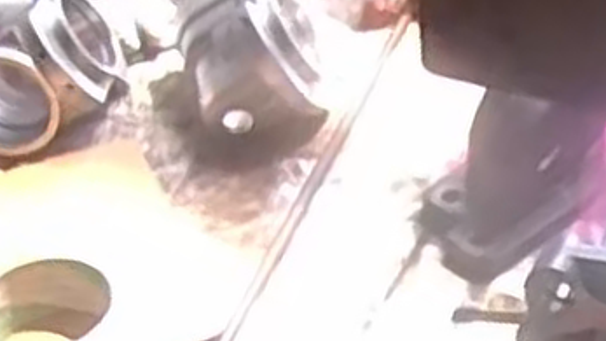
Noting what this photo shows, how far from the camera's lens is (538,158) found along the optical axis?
73.6 centimetres

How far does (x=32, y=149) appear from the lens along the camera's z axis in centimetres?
86.9

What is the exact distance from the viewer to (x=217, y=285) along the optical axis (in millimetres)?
721

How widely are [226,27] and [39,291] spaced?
237mm

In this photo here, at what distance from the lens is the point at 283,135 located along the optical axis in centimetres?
84.5

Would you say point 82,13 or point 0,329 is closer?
point 0,329

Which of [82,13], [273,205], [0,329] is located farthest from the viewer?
[82,13]

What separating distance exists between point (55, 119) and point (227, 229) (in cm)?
16.3

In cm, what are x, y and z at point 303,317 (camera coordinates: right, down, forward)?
(0.0, 8.4, 70.9)

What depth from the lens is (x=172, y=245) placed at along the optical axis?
2.465ft

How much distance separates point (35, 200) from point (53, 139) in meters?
0.075

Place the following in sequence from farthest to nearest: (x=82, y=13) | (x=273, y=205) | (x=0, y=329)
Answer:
(x=82, y=13) > (x=273, y=205) > (x=0, y=329)

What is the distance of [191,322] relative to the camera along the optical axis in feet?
2.262

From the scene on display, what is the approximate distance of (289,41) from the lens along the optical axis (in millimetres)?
848

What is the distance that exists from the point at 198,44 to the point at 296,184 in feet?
0.427

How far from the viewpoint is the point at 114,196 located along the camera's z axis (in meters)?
0.800

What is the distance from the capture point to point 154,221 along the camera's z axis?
0.779m

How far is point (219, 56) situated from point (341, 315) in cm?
22.5

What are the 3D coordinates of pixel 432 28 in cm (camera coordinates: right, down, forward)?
(3.0, -3.3, 29.3)

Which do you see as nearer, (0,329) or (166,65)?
(0,329)

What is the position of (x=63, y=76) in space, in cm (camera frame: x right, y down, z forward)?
(-16.4, -6.4, 84.9)

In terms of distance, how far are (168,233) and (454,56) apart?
488 millimetres

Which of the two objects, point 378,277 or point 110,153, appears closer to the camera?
point 378,277
